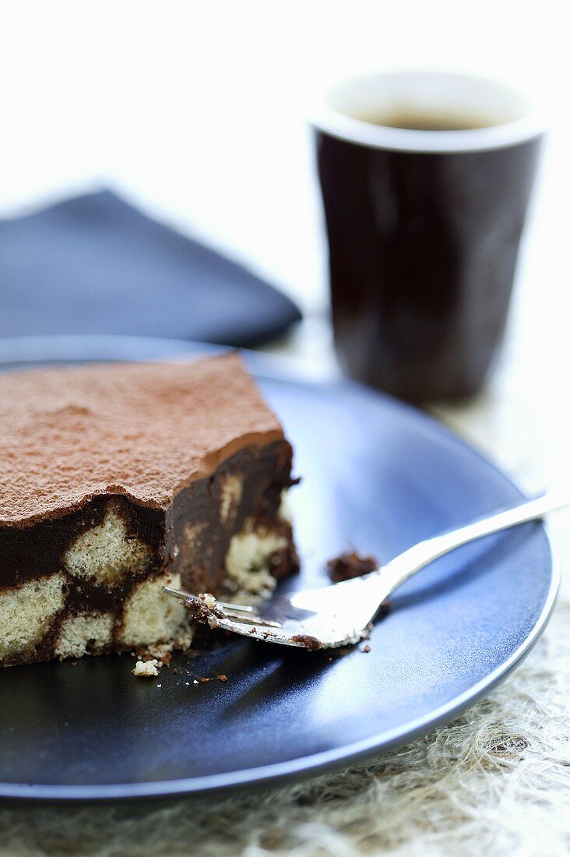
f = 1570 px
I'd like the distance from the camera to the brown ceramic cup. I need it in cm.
Approx. 49.1 cm
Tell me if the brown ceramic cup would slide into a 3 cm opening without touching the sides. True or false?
False
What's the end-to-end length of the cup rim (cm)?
Approx. 7.3 cm
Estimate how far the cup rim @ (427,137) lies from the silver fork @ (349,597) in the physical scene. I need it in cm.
Approx. 15.6 cm
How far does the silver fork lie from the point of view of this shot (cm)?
Approx. 40.6 cm
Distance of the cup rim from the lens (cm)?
Approx. 48.4 cm
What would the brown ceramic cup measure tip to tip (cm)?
Approx. 10.5 cm
